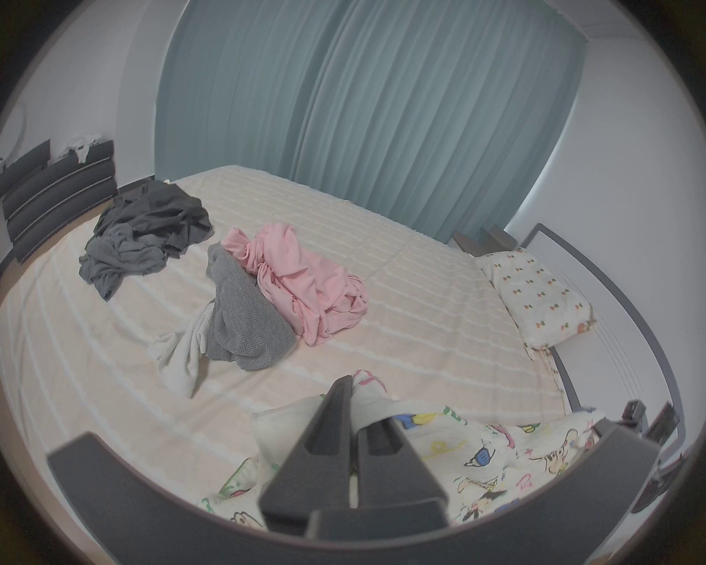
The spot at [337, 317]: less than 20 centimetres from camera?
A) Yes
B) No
B) No
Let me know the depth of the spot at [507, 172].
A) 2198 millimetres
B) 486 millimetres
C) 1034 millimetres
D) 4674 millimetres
C) 1034 millimetres
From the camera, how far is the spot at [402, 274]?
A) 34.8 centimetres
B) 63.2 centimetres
B) 63.2 centimetres
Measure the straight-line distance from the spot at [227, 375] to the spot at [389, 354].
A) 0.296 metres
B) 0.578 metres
A) 0.296 metres
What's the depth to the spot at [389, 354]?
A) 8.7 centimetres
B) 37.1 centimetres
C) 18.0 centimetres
B) 37.1 centimetres
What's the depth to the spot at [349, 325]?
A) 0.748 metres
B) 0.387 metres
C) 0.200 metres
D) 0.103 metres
B) 0.387 metres
